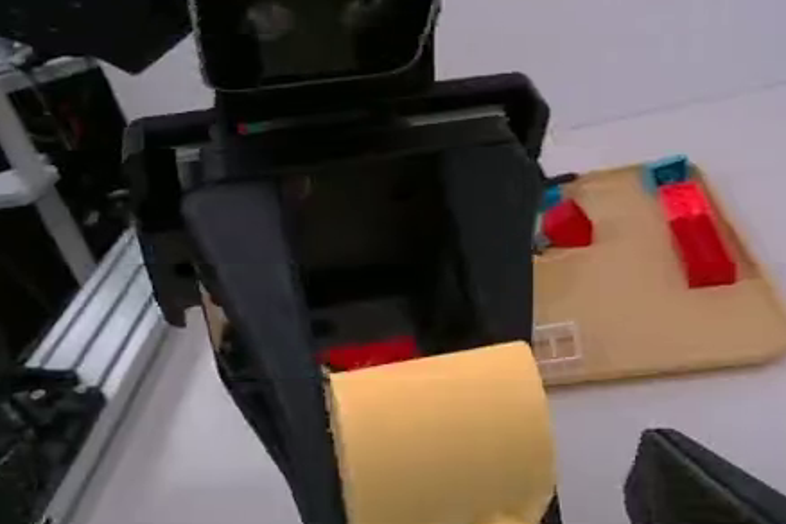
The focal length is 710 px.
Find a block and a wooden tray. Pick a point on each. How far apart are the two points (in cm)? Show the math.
Block: at (567, 225), depth ≈ 59.4 cm
Wooden tray: at (620, 314), depth ≈ 51.4 cm
Difference in the image plane ≈ 6.6 cm
Depth difference = 59.4 - 51.4 = 8.0 cm
Total distance = √(difference in the image plane² + depth difference²) = √(6.6² + 8.0²) = 10.4 cm
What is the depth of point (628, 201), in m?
0.63
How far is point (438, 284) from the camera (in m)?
0.17
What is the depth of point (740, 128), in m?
0.69
